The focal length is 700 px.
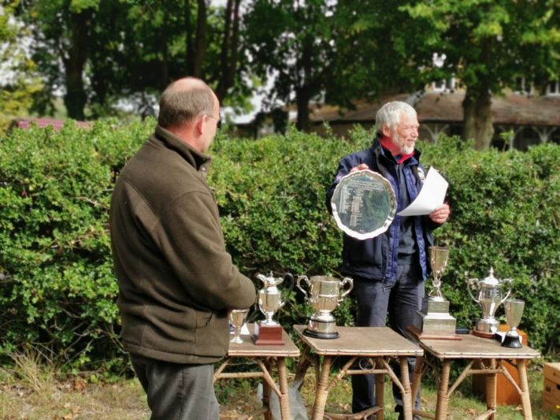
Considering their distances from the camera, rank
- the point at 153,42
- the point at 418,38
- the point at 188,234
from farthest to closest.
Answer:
the point at 153,42 > the point at 418,38 > the point at 188,234

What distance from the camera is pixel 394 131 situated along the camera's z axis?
409 centimetres

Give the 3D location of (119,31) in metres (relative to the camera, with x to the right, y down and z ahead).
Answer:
(-5.54, -6.14, 24.23)

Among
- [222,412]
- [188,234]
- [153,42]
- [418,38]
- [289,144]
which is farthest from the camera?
[153,42]

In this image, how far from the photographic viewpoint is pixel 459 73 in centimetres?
1881

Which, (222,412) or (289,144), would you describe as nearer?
(222,412)

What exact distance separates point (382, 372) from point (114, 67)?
2407 cm

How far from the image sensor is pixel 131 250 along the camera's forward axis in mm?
2570

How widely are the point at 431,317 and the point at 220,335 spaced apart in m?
1.68

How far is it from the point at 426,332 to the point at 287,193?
5.23 ft

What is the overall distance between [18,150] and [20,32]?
14098 millimetres

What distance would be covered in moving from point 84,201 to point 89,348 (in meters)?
1.05

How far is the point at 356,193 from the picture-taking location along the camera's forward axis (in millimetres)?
4074

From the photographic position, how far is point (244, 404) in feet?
16.2

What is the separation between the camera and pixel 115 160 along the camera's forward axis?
5.03 metres

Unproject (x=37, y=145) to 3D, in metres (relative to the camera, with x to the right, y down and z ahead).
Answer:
(-1.73, -0.46, 5.01)

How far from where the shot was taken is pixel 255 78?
2717 cm

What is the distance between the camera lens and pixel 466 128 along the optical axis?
19297 mm

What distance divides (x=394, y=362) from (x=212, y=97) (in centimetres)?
244

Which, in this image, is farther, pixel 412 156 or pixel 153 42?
pixel 153 42

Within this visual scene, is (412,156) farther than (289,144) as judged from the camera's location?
No

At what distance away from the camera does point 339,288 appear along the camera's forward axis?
13.1 feet

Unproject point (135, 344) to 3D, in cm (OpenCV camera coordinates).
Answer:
(-54, 50, 262)
